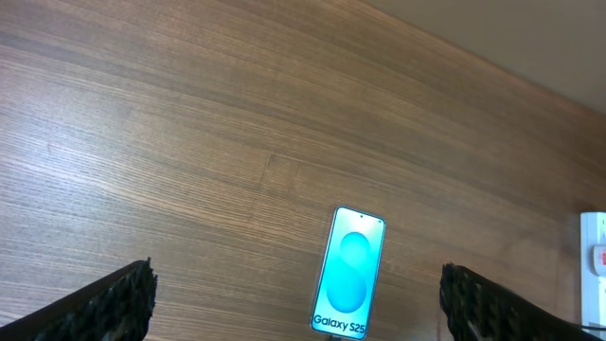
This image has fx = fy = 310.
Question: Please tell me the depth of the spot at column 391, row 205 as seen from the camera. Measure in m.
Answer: 0.416

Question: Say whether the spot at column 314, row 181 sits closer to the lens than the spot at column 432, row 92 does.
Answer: yes

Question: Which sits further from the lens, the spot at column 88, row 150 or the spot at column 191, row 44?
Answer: spot at column 191, row 44

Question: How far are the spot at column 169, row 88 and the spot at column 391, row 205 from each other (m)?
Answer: 0.319

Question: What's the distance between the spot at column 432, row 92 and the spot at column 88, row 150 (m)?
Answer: 0.472

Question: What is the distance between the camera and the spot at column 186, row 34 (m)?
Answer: 0.386

